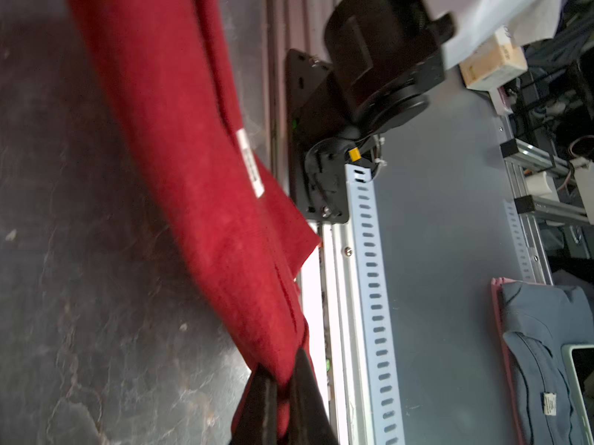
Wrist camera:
The 3D distance between the spot at [245, 376] and the spot at [113, 345] comes to 10.1 cm.
Of the spot at [11, 83] and the spot at [289, 129], the camera is farther from the spot at [289, 129].
The depth at the spot at [245, 376] is 20.6 cm.
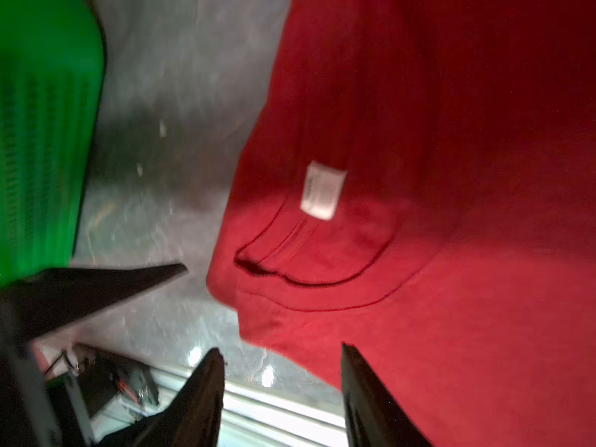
The 3D distance between the spot at [467, 393] and the spot at [199, 211] comes to 21.1 cm.
Of the spot at [124, 143] and the spot at [467, 393], the camera is farther from the spot at [124, 143].
The depth at the spot at [199, 211] is 20.2 cm.
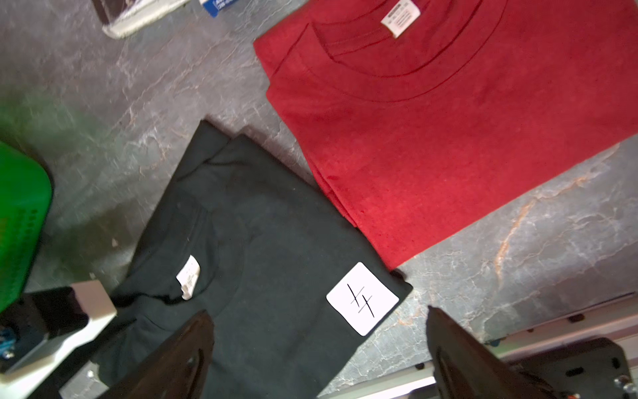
The 3D distance between the spot at [265, 69] and the spot at [473, 254] comes to 25.9 cm.
Of the spot at [157, 145] and the spot at [400, 184], the camera is farther from the spot at [157, 145].
The depth at the spot at [258, 128] is 22.6 cm.
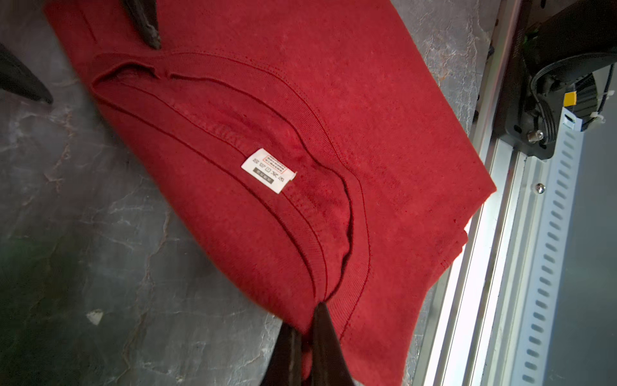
The 3D distance between the spot at [557, 107] and the spot at [508, 174] comes to 8.5 cm.
Of the spot at [508, 174] and the spot at [449, 348], the camera is farther from the spot at [508, 174].
The depth at the spot at [120, 297] is 13.5 cm.
